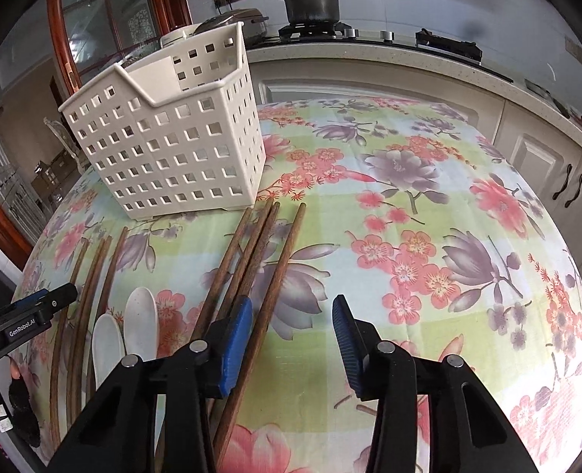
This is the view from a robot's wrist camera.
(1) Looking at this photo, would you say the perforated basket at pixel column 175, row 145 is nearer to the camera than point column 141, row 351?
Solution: No.
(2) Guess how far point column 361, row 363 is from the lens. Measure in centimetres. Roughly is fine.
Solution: About 7 cm.
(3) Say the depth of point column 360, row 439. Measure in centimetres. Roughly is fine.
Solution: About 8 cm.
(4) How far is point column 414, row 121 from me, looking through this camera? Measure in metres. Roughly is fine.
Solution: About 0.29 m.
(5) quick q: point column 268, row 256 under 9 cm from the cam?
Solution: No.
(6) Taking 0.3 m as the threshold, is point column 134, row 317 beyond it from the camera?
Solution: No.
